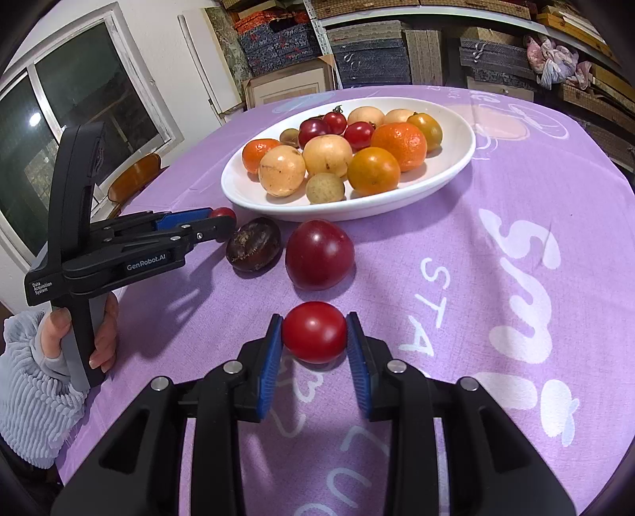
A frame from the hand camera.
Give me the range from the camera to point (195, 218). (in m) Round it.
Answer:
Point (195, 218) sits about 0.21 m away.
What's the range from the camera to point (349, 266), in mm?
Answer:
The camera is 134 mm from point (349, 266).
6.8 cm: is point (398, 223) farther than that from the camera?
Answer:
yes
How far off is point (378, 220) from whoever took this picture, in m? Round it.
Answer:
0.17 m or so.
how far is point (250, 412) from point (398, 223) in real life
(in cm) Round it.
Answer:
Best guess: 15 cm.
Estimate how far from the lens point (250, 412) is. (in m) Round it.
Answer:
That's 0.06 m.
